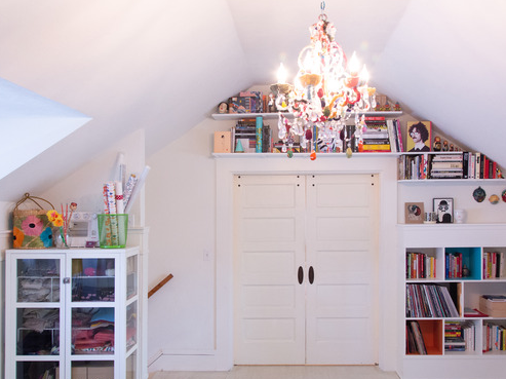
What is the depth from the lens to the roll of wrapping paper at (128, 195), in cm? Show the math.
Opposite edges: (131, 173), (120, 213)
Real span across the line of sight ≈ 31.9 cm
Apparent span = √((131 - 120)² + (213 - 173)²) = 41 px
Focal length ≈ 500 px
Distance = focal length · real span / apparent span = 500 · 31.9 / 41 = 389.0 cm
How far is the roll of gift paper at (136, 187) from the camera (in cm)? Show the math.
Opposite edges: (148, 165), (125, 213)
Real span across the line of sight ≈ 41.3 cm
Apparent span = √((148 - 125)² + (213 - 165)²) = 53 px
Distance = focal length · real span / apparent span = 500 · 41.3 / 53 = 389.6 cm
